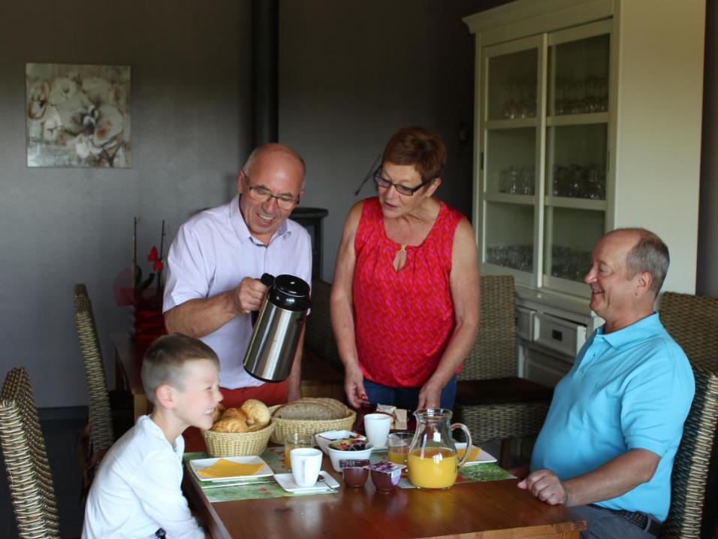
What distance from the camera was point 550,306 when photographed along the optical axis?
13.9 ft

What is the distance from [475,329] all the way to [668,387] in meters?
0.72

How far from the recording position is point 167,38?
5.48 metres

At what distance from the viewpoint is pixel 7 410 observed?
6.56 feet

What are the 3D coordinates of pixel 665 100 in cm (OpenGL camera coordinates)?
(115, 64, -379)

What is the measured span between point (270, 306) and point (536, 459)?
736 millimetres

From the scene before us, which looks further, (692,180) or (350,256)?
(692,180)

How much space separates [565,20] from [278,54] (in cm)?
191

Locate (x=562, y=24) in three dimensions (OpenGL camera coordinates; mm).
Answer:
(824, 989, -4076)

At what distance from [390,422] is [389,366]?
0.51m

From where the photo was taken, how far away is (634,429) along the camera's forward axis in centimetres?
215

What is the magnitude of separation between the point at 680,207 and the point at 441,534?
8.01ft

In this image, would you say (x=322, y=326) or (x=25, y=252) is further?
(x=25, y=252)

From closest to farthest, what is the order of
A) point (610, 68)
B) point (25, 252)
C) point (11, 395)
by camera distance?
point (11, 395) → point (610, 68) → point (25, 252)

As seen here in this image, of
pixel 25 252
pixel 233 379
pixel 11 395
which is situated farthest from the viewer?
pixel 25 252

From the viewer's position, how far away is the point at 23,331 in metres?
5.45

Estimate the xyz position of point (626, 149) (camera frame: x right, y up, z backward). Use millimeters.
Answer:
(998, 448, -3749)

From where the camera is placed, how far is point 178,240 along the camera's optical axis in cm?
260

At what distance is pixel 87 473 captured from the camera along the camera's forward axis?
324 centimetres

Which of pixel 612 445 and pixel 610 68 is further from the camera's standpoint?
pixel 610 68

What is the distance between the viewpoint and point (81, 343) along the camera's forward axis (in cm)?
316

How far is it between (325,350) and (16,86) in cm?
244

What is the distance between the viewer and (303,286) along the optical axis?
2314 millimetres
